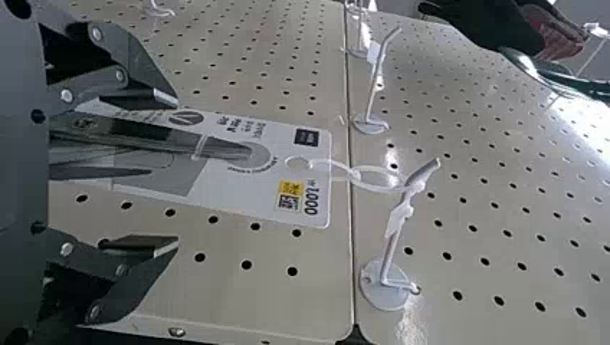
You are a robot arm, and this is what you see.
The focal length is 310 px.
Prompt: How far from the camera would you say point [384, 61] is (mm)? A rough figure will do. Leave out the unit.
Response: 442

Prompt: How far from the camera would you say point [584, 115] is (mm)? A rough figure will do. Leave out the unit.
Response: 432

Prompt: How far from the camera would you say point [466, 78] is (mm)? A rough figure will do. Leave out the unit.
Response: 450

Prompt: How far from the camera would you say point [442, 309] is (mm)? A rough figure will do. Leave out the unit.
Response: 195

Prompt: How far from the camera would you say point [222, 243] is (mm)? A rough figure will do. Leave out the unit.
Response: 201

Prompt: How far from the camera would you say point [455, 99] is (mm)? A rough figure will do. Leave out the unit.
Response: 395

